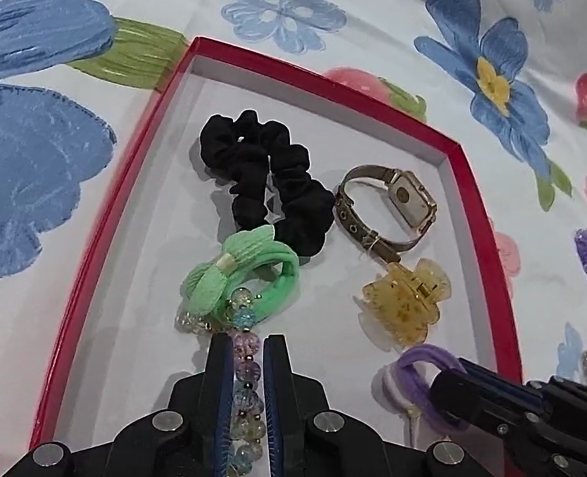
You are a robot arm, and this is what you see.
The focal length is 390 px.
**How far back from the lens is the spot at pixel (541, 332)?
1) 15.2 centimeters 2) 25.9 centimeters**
2

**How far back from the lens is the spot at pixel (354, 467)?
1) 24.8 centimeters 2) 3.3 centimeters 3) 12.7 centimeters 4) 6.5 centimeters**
4

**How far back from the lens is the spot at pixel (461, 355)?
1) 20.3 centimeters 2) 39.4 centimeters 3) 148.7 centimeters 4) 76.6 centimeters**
1

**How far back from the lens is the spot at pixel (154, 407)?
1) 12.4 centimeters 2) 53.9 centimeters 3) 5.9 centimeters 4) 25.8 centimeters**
1

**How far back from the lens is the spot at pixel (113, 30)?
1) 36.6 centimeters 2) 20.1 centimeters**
2

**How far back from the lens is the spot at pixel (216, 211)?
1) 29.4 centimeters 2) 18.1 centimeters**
2

